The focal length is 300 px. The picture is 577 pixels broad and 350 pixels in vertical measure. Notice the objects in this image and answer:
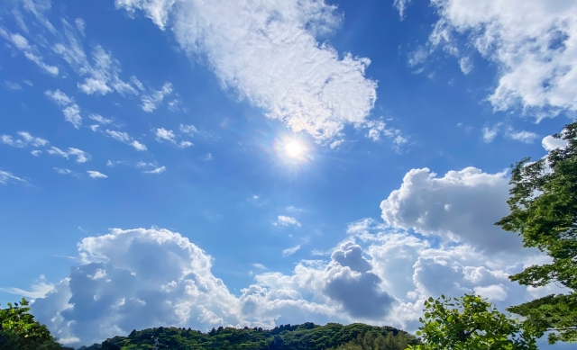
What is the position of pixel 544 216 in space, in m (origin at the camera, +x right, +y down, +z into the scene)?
(14.94, 2.42, 17.69)

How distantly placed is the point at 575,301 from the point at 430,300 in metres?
12.3

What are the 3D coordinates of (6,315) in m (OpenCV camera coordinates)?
(-14.28, 7.13, 15.34)

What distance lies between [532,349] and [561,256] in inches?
423

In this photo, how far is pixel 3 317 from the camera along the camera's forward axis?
52.3ft

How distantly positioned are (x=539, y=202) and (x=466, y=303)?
10792mm

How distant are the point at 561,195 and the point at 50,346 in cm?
5816

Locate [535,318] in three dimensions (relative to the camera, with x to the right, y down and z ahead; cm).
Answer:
(1454, 848, 1778)

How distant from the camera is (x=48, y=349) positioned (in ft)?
129

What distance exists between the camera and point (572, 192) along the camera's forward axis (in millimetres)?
17078

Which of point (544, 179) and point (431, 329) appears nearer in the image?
point (431, 329)

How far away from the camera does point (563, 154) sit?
20.7 metres

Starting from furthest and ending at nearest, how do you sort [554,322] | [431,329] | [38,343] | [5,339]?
[38,343] > [5,339] > [554,322] > [431,329]

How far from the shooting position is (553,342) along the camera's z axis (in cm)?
1762

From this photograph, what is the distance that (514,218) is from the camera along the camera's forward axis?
22359mm

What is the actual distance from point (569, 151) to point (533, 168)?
241 centimetres

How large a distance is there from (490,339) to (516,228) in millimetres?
16860

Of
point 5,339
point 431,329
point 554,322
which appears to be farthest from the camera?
point 5,339

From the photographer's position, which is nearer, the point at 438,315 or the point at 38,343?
the point at 438,315

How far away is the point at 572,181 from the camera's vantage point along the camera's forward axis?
17.3 metres

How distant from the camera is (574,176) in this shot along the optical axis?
17125mm

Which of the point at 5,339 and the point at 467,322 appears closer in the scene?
the point at 467,322

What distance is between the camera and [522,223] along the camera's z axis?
814 inches
